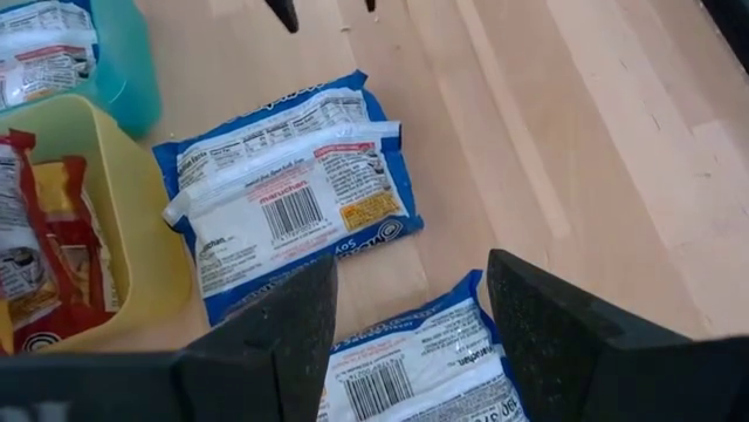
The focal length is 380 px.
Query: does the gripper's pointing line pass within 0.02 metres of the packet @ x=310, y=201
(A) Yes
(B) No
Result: (B)
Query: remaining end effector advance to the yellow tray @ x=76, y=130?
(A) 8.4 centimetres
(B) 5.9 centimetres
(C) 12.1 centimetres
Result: (C)
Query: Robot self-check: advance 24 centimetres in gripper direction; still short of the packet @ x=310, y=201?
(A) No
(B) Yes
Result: (A)
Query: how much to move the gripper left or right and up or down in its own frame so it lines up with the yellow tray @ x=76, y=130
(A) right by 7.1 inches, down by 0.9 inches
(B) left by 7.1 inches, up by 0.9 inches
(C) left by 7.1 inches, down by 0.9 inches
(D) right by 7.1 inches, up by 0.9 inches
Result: (B)
